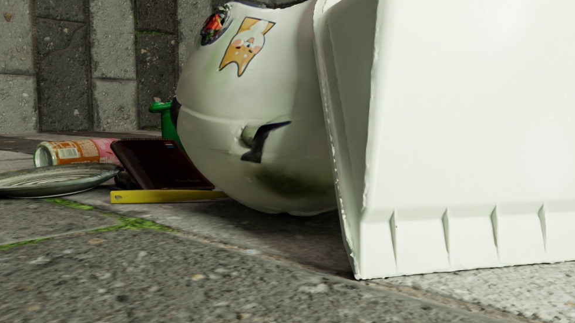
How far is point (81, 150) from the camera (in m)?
0.858
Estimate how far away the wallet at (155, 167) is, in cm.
70.1
